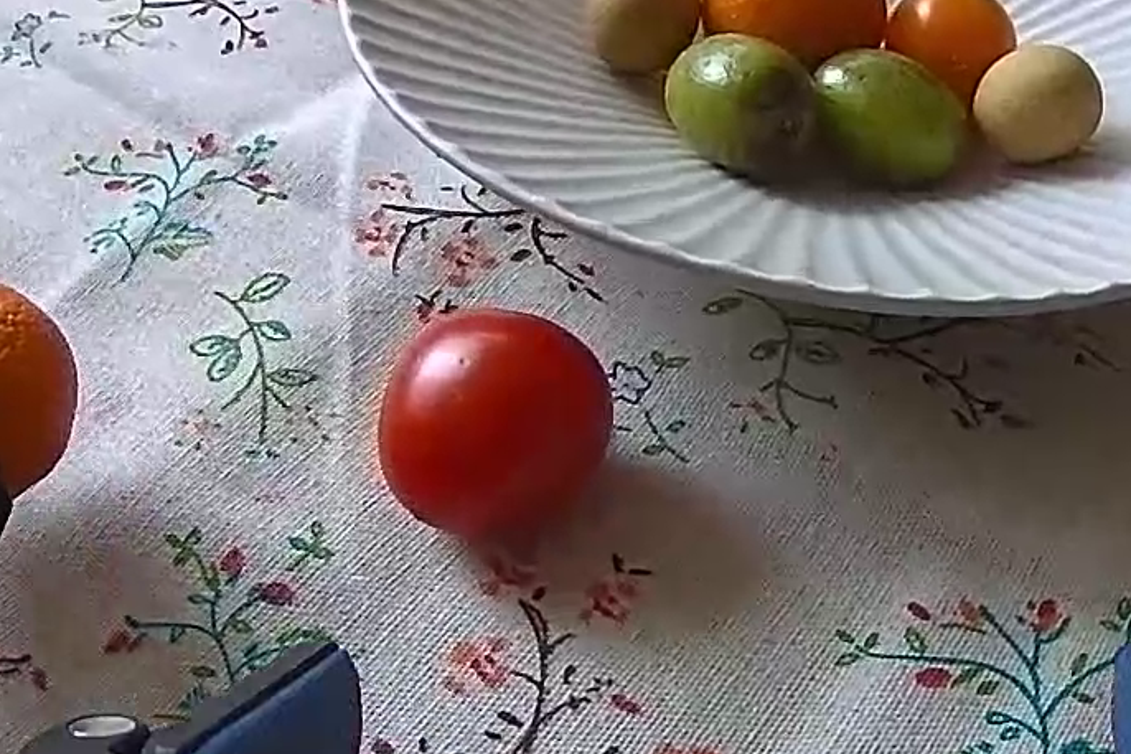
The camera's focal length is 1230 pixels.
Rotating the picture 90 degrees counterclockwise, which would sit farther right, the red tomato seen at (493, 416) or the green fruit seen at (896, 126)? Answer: The red tomato.
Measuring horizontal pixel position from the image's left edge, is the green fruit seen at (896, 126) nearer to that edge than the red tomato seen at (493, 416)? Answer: No.
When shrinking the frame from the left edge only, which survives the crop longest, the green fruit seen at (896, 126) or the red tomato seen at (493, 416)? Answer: The green fruit.
